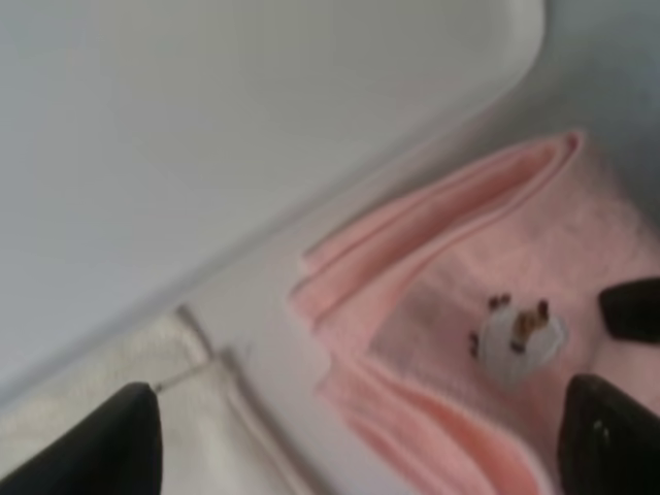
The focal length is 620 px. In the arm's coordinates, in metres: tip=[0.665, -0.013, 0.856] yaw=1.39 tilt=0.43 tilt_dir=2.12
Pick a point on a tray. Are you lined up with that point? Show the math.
Tray: at (259, 114)
Where the gripper would land: (244, 298)
Error right in the image ≈ 0.007 m
Error up in the image ≈ 0.066 m
Image right, in the arm's axes = (cos(yaw), sin(yaw)) = (cos(1.39), sin(1.39)) = (0.180, 0.984)
Image up, in the arm's axes = (-sin(yaw), cos(yaw)) = (-0.984, 0.180)
Move = error right × image right + error up × image up = 0.007 × (0.180, 0.984) + 0.066 × (-0.984, 0.180) = (-0.064, 0.019) m
Goal = tip + move = (0.665, -0.013) + (-0.064, 0.019) = (0.601, 0.006) m
Distance to move = √((-0.064)² + 0.019²) = 0.067 m
Lined up (within 0.02 m)? 0.067 ≥ 0.02, so no
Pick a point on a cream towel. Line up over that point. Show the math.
Cream towel: at (197, 414)
Where the gripper would land: (244, 298)
Error right in the image ≈ -0.019 m
Error up in the image ≈ -0.041 m
Image right, in the arm's axes = (cos(yaw), sin(yaw)) = (cos(1.39), sin(1.39)) = (0.180, 0.984)
Image up, in the arm's axes = (-sin(yaw), cos(yaw)) = (-0.984, 0.180)
Move = error right × image right + error up × image up = -0.019 × (0.180, 0.984) + (-0.041) × (-0.984, 0.180) = (0.037, -0.026) m
Goal = tip + move = (0.665, -0.013) + (0.037, -0.026) = (0.702, -0.039) m
Distance to move = √(0.037² + (-0.026)²) = 0.045 m
Lined up to begin with (within 0.02 m)? 0.045 ≥ 0.02, so no
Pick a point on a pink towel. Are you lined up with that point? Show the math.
Pink towel: at (464, 279)
Where the gripper would land: (244, 298)
Error right in the image ≈ 0.082 m
Error up in the image ≈ 0.004 m
Image right, in the arm's axes = (cos(yaw), sin(yaw)) = (cos(1.39), sin(1.39)) = (0.180, 0.984)
Image up, in the arm's axes = (-sin(yaw), cos(yaw)) = (-0.984, 0.180)
Move = error right × image right + error up × image up = 0.082 × (0.180, 0.984) + 0.004 × (-0.984, 0.180) = (0.011, 0.081) m
Goal = tip + move = (0.665, -0.013) + (0.011, 0.081) = (0.676, 0.068) m
Distance to move = √(0.011² + 0.081²) = 0.082 m
Lined up (within 0.02 m)? 0.082 ≥ 0.02, so no
